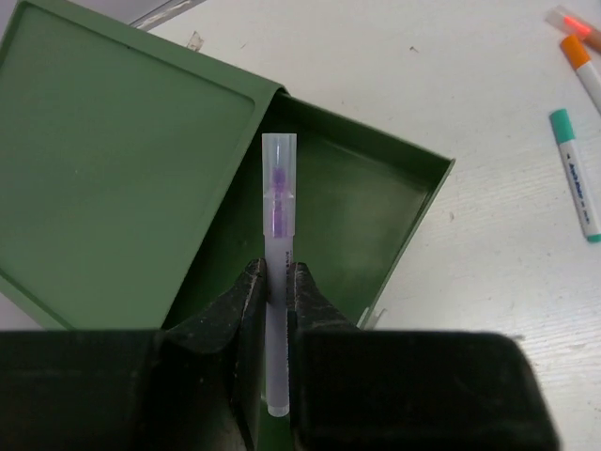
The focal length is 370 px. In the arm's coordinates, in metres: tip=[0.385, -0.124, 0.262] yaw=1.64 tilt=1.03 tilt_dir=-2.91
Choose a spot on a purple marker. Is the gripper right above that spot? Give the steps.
Purple marker: pixel (278, 146)
Going straight down, the gripper lands at: (280, 270)
Error right in the picture ≈ 0.003 m
Error up in the picture ≈ 0.048 m
Picture right, in the arm's axes = (cos(yaw), sin(yaw)) = (cos(1.64), sin(1.64)) = (-0.069, 0.998)
Picture up, in the arm's axes = (-sin(yaw), cos(yaw)) = (-0.998, -0.069)
Move = error right × picture right + error up × picture up = 0.003 × (-0.069, 0.998) + 0.048 × (-0.998, -0.069) = (-0.048, 0.000) m
Goal = tip + move = (0.385, -0.124) + (-0.048, 0.000) = (0.337, -0.124) m
Length of the move = √((-0.048)² + 0.000²) = 0.048 m
Lined up (within 0.02 m)? 0.048 ≥ 0.02, so no
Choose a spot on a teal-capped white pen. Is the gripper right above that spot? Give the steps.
Teal-capped white pen: pixel (560, 119)
Going straight down, the gripper lands at: (280, 270)
Error right in the picture ≈ 0.191 m
Error up in the picture ≈ 0.138 m
Picture right, in the arm's axes = (cos(yaw), sin(yaw)) = (cos(1.64), sin(1.64)) = (-0.069, 0.998)
Picture up, in the arm's axes = (-sin(yaw), cos(yaw)) = (-0.998, -0.069)
Move = error right × picture right + error up × picture up = 0.191 × (-0.069, 0.998) + 0.138 × (-0.998, -0.069) = (-0.151, 0.181) m
Goal = tip + move = (0.385, -0.124) + (-0.151, 0.181) = (0.234, 0.057) m
Length of the move = √((-0.151)² + 0.181²) = 0.236 m
Lined up (within 0.02 m)? 0.236 ≥ 0.02, so no
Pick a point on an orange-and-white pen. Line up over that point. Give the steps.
Orange-and-white pen: pixel (573, 47)
Going straight down, the gripper lands at: (280, 270)
Error right in the picture ≈ 0.205 m
Error up in the picture ≈ 0.203 m
Picture right, in the arm's axes = (cos(yaw), sin(yaw)) = (cos(1.64), sin(1.64)) = (-0.069, 0.998)
Picture up, in the arm's axes = (-sin(yaw), cos(yaw)) = (-0.998, -0.069)
Move = error right × picture right + error up × picture up = 0.205 × (-0.069, 0.998) + 0.203 × (-0.998, -0.069) = (-0.217, 0.191) m
Goal = tip + move = (0.385, -0.124) + (-0.217, 0.191) = (0.168, 0.067) m
Length of the move = √((-0.217)² + 0.191²) = 0.289 m
Lined up before the move (within 0.02 m)? 0.289 ≥ 0.02, so no
